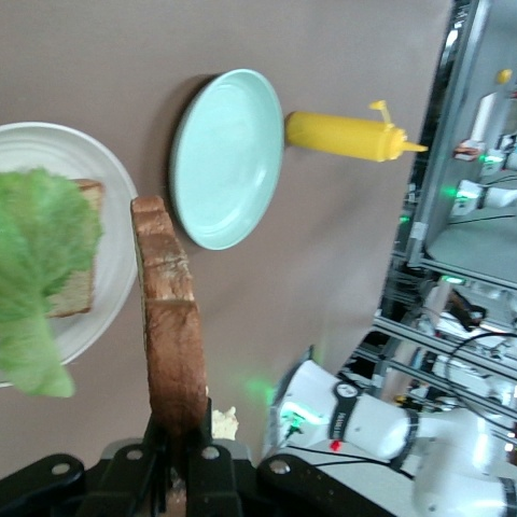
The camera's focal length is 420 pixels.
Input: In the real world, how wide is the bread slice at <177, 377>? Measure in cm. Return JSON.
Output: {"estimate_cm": 1.7}
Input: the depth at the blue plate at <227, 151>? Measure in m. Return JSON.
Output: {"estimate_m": 0.489}
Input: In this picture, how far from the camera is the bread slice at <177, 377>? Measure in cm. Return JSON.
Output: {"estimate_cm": 12.9}
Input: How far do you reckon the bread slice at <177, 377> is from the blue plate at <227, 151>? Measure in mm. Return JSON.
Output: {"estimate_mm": 398}
